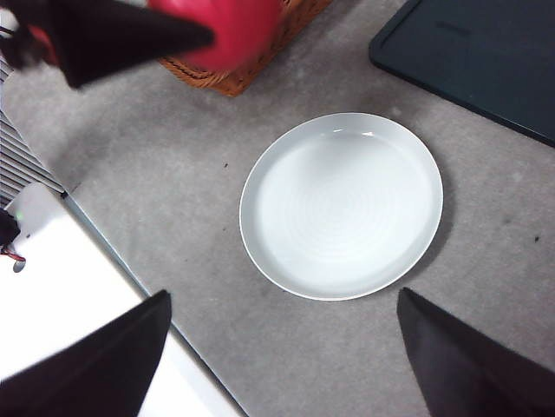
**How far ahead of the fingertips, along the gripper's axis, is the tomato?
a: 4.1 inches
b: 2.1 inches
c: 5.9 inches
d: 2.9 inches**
c: 5.9 inches

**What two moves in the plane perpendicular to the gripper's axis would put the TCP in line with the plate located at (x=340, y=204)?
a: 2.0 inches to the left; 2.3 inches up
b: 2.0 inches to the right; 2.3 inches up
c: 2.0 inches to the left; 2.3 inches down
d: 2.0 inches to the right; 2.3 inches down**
d: 2.0 inches to the right; 2.3 inches down

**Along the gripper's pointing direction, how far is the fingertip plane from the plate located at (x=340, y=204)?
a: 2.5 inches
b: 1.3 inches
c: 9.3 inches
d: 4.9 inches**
c: 9.3 inches

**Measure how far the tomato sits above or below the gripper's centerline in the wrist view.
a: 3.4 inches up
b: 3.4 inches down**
a: 3.4 inches up

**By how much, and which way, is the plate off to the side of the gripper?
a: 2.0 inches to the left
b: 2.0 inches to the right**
b: 2.0 inches to the right

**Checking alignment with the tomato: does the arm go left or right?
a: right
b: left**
b: left

